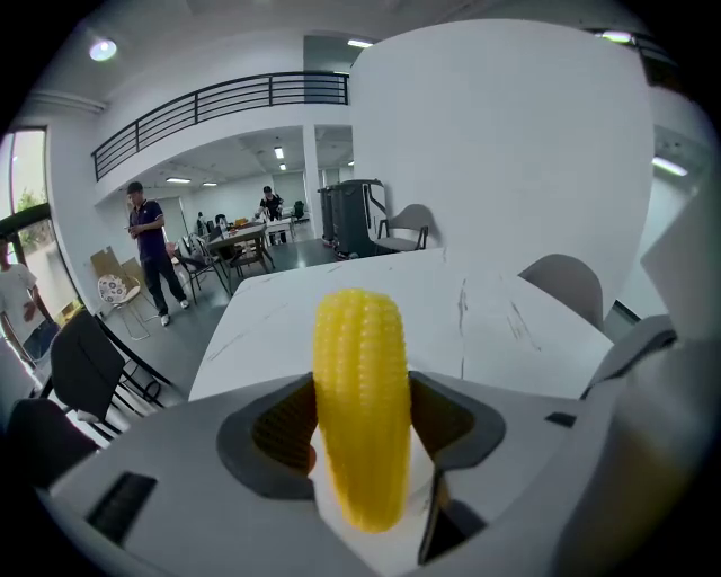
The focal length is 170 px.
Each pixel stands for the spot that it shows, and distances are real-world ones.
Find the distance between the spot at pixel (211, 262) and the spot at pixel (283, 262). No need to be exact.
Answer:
Best guess: 4ft.
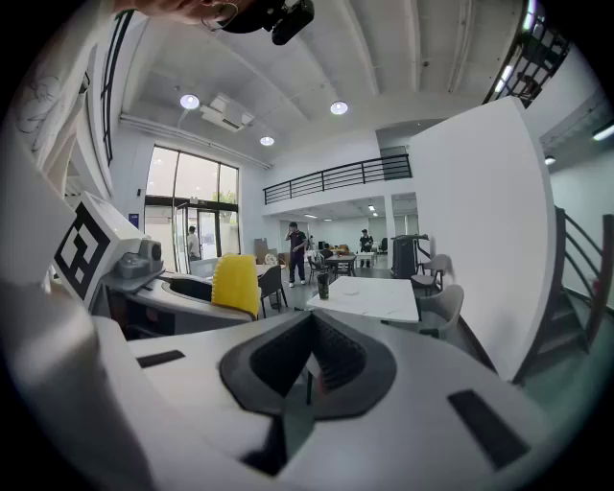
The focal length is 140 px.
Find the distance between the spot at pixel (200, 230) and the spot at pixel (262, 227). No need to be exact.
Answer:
Best guess: 9ft.
